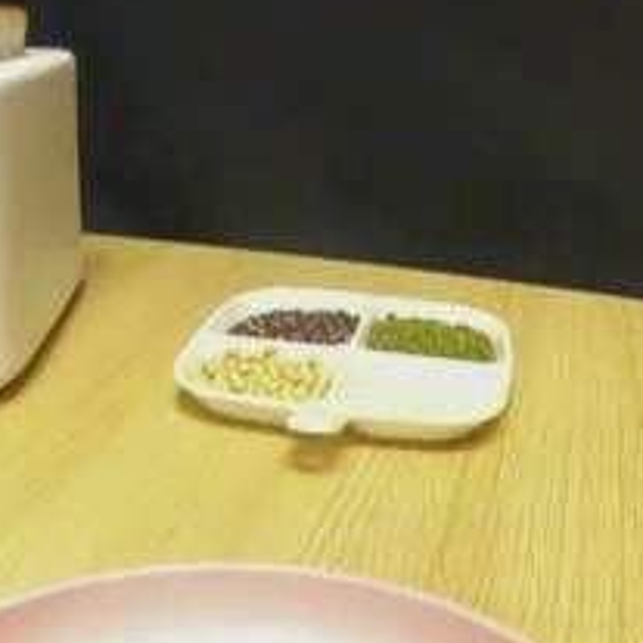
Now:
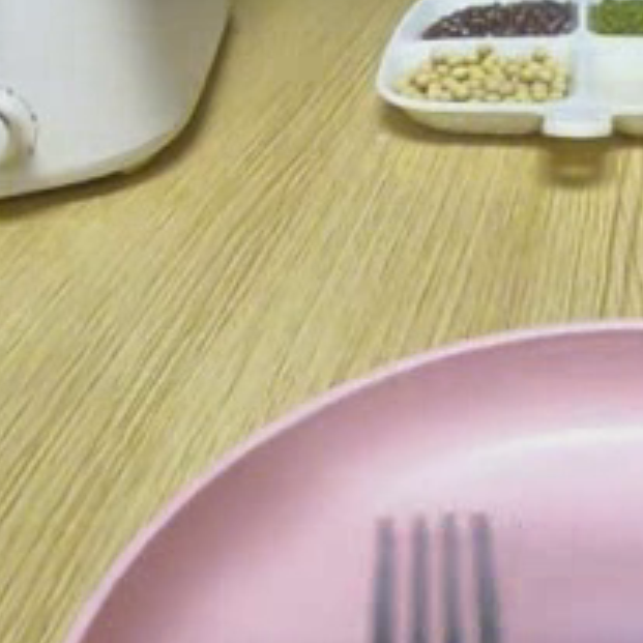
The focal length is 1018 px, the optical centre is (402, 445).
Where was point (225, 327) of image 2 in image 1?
[7, 538]
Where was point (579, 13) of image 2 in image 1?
[360, 327]
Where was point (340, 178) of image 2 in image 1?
[128, 440]
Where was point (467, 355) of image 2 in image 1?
[169, 577]
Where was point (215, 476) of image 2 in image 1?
out of view
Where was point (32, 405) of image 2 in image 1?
out of view
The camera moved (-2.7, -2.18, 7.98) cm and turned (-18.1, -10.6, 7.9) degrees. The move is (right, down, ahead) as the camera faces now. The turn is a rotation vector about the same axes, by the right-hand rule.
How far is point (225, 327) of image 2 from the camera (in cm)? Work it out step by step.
Same point in image 1: (7, 538)
Lens distortion: too large to triangulate
Depth by eye ≈ 29.1 cm
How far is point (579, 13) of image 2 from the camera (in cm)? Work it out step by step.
Same point in image 1: (360, 327)
Lens distortion: too large to triangulate
Depth by eye ≈ 41.8 cm
